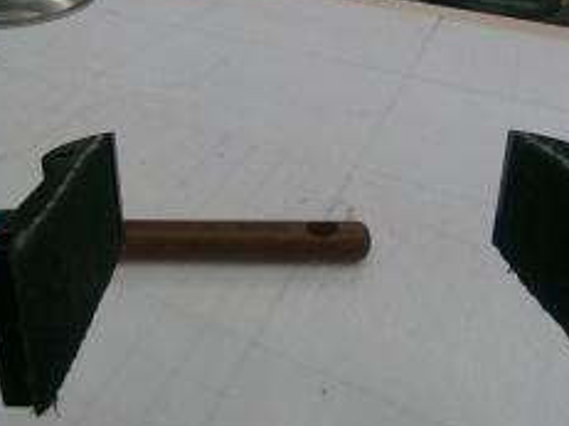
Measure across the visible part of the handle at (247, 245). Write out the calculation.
Real size ≈ 1.7 cm
Opposite edges: (247, 220), (247, 259)
Size in the image = 259 − 220 = 39 px
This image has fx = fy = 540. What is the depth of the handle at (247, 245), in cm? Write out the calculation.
Distance = focal length × real size / size in the image = 540 × 1.7 / 39 = 23.5 cm
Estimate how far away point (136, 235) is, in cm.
23.6
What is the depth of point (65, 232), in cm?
7.6
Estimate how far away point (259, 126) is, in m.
0.333
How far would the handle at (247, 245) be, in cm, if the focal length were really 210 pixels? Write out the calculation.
Distance = focal length × real size / size in the image = 210 × 1.7 / 39 = 9.2 cm
